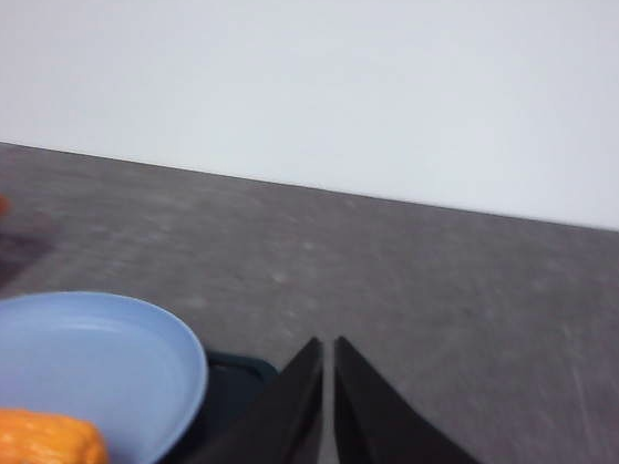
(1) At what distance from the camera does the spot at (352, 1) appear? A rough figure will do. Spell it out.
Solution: Sixty-five centimetres.
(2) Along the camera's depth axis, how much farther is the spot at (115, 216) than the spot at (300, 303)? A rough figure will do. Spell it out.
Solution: Fourteen centimetres.
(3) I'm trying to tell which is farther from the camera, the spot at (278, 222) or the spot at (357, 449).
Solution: The spot at (278, 222).
